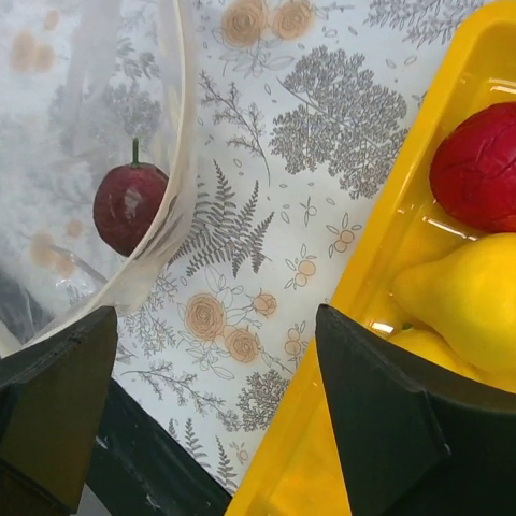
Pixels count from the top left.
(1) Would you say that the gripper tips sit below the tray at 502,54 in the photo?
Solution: Yes.
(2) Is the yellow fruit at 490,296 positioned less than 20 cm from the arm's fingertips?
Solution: Yes
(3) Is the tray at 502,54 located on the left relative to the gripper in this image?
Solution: No
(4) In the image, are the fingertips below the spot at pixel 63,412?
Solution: No.
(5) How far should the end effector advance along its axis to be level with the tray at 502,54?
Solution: 13.7 cm.
